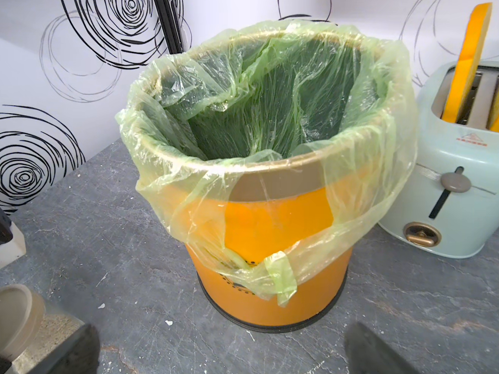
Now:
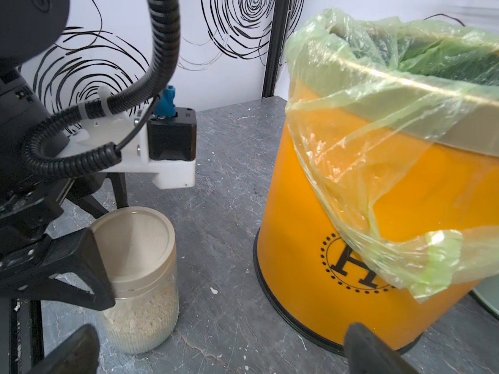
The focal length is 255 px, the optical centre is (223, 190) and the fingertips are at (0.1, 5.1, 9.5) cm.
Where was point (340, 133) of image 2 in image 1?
[173, 206]
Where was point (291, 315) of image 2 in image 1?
[235, 317]
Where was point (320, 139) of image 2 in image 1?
[164, 211]
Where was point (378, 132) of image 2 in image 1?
[192, 205]
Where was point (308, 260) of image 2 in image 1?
[219, 281]
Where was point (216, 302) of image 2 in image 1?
[173, 332]
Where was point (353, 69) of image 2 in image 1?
[154, 160]
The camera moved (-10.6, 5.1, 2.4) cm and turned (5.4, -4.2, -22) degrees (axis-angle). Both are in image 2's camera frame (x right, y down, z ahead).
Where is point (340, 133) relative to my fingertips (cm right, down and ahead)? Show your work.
Same point in image 1: (173, 206)
Lens distortion: small
With the camera's turn undone = (173, 206) rotated by (-5.4, 4.2, 22) degrees = (185, 213)
Parallax in x = 185 - 340 = -155 px
Pixels from centre = 185 - 223 = -38 px
Depth = (focal length * move right - pixels from centre * move ahead) / parallax = (255 * (-10.6) - (-38) * 2.4) / (-155) = (-2703 - (-91.2)) / (-155) = -2611.8 / (-155) = 16.9 cm
Right of the camera ~ 7.8 cm
Down from the camera ~ -3.5 cm
From the fingertips = (right, down, depth) - fingertips = (7.8, -3.5, 16.9) - (0.1, 5.1, 9.5) = (7.7, -8.6, 7.4) cm
Between the fingers? no
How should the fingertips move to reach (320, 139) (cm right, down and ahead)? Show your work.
Same point in image 1: (164, 211)
Lens distortion: small
With the camera's turn undone = (164, 211) rotated by (-5.4, 4.2, 22) degrees = (175, 214)
Parallax in x = 175 - 320 = -145 px
Pixels from centre = 175 - 223 = -48 px
Depth = (focal length * move right - pixels from centre * move ahead) / parallax = (255 * (-10.6) - (-48) * 2.4) / (-145) = (-2703 - (-115.2)) / (-145) = -2587.8 / (-145) = 17.8 cm
Right of the camera ~ 6.8 cm
Down from the camera ~ -3.3 cm
From the fingertips = (right, down, depth) - fingertips = (6.8, -3.3, 17.8) - (0.1, 5.1, 9.5) = (6.7, -8.4, 8.3) cm
Between the fingers? no
